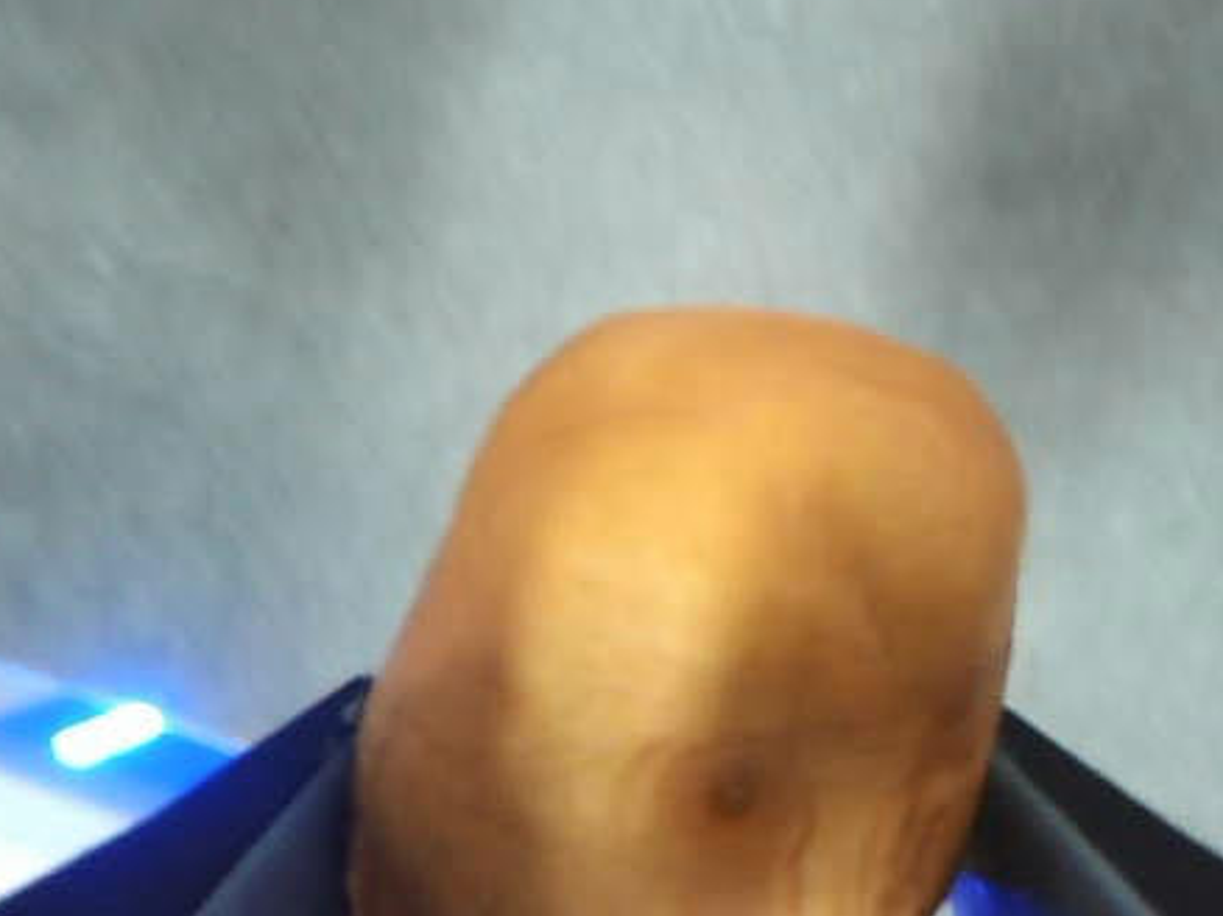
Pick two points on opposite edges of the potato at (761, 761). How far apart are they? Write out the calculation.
Real size ≈ 5.0 cm
Endpoints: (391, 648), (968, 825)
Size in pixels = sqrt((968 - 391)^2 + (825 - 648)^2) = 604 px
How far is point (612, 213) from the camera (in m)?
0.295
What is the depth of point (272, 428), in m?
0.308
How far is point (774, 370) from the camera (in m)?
0.100
